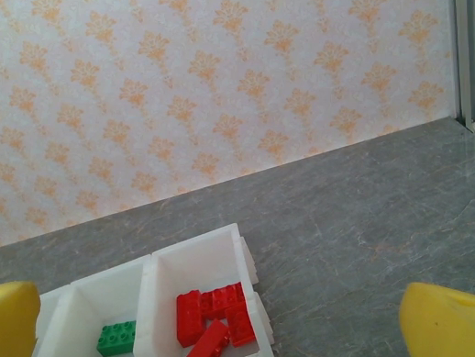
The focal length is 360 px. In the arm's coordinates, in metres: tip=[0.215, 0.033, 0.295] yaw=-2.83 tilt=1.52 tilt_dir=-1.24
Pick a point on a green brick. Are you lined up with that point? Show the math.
Green brick: at (117, 337)
Spot straight below the gripper: below the image
Offset right in the image ~ -0.244 m
Offset up in the image ~ 0.224 m
Image right, in the arm's axes = (cos(yaw), sin(yaw)) = (cos(-2.83), sin(-2.83)) = (-0.952, -0.307)
Image up, in the arm's axes = (-sin(yaw), cos(yaw)) = (0.307, -0.952)
Move = offset right * image right + offset up * image up = -0.244 * (-0.952, -0.307) + 0.224 * (0.307, -0.952) = (0.301, -0.138) m
New position = tip + move = (0.215, 0.033) + (0.301, -0.138) = (0.516, -0.105) m
Distance to move = sqrt(0.301**2 + (-0.138)**2) = 0.331 m
Lined up (within 0.02 m)? 0.331 >= 0.02, so no
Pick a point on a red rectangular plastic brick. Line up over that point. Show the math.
Red rectangular plastic brick: at (207, 351)
Spot straight below the gripper: below the image
Offset right in the image ~ -0.116 m
Offset up in the image ~ 0.171 m
Image right, in the arm's axes = (cos(yaw), sin(yaw)) = (cos(-2.83), sin(-2.83)) = (-0.952, -0.307)
Image up, in the arm's axes = (-sin(yaw), cos(yaw)) = (0.307, -0.952)
Move = offset right * image right + offset up * image up = -0.116 * (-0.952, -0.307) + 0.171 * (0.307, -0.952) = (0.163, -0.127) m
New position = tip + move = (0.215, 0.033) + (0.163, -0.127) = (0.378, -0.094) m
Distance to move = sqrt(0.163**2 + (-0.127)**2) = 0.207 m
Lined up before moving (within 0.02 m)? 0.207 >= 0.02, so no
